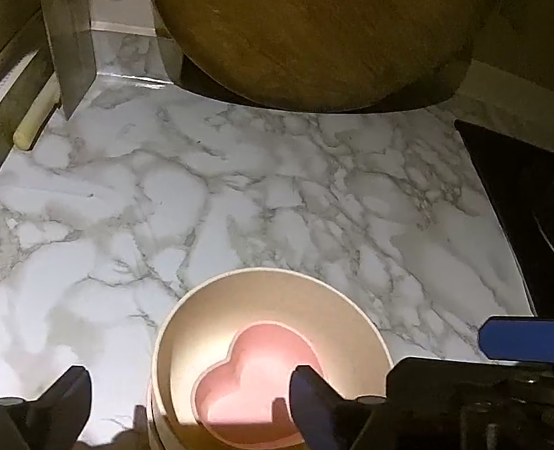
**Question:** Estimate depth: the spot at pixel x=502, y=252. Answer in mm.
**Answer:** Depth: 464 mm.

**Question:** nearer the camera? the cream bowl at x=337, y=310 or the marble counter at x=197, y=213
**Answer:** Looks like the cream bowl.

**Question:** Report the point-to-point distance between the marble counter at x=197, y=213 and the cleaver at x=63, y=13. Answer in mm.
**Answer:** It comes to 222 mm.

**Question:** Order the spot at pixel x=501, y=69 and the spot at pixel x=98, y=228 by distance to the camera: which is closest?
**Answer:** Looks like the spot at pixel x=98, y=228.

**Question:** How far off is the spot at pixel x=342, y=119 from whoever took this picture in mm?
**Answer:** 549 mm, roughly.

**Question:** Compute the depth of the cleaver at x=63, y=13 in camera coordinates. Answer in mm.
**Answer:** Somewhere near 392 mm.

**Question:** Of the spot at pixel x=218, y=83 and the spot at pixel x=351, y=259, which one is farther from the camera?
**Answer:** The spot at pixel x=218, y=83 is further.

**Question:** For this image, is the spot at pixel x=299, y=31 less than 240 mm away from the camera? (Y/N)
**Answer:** N

